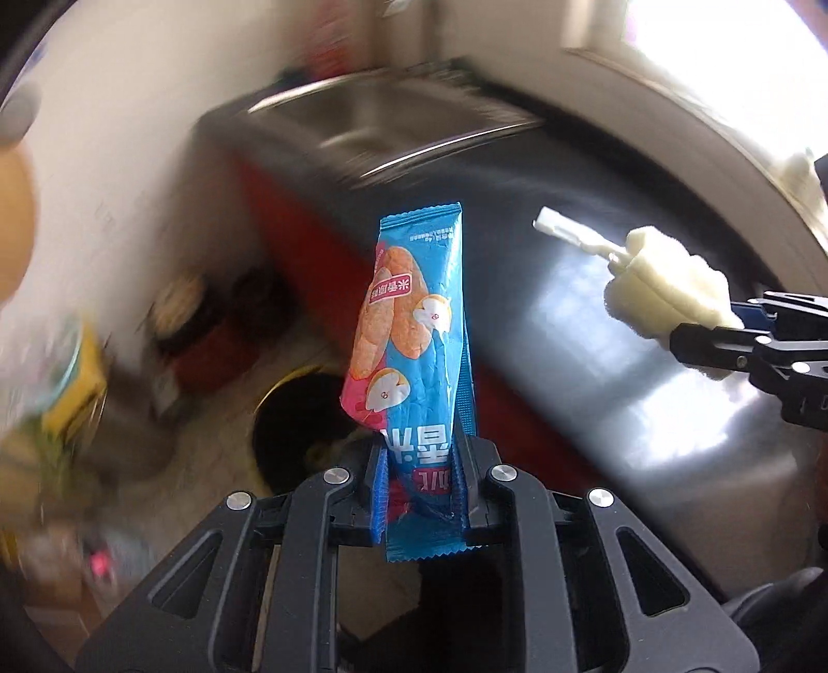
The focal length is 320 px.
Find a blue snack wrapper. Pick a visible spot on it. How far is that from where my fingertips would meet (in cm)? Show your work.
Where the fingertips would meet: at (413, 418), depth ≈ 13.1 cm
Blue snack wrapper: at (403, 370), depth ≈ 10.3 cm
Forward = object depth - fingertip depth = 10.3 - 13.1 = -2.8 cm
Right of the fingertips ≈ -0.3 cm
Down from the fingertips ≈ -2.3 cm
Straight-line distance = √(forward² + right² + down²) = √((-2.8)² + (-0.3)² + (-2.3)²) = 3.6 cm
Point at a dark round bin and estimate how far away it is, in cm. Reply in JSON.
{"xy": [300, 417], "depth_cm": 59.3}
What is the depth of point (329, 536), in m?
0.057
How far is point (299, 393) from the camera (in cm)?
53.9
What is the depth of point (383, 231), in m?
0.131
